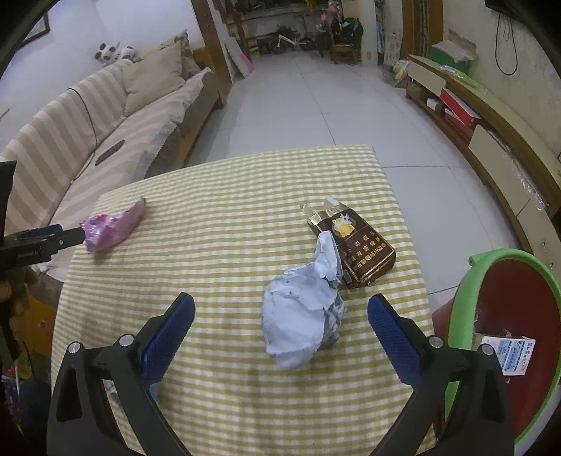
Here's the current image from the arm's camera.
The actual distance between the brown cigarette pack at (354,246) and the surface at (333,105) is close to 150.3 centimetres.
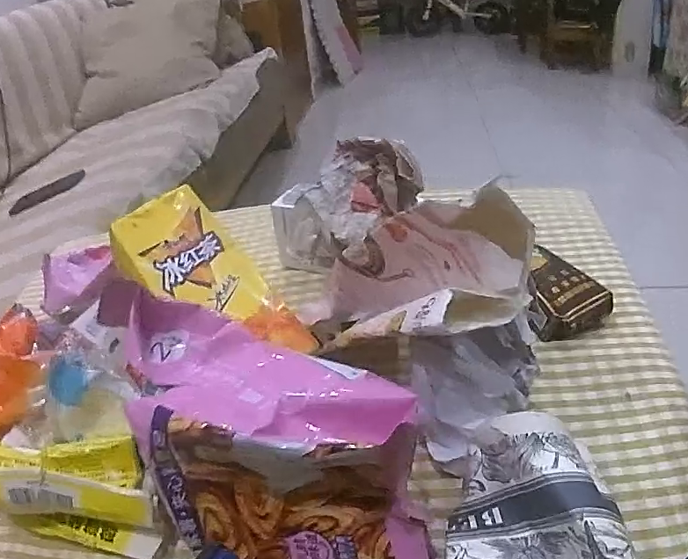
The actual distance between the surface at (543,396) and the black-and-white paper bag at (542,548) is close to 10.8 centimetres.
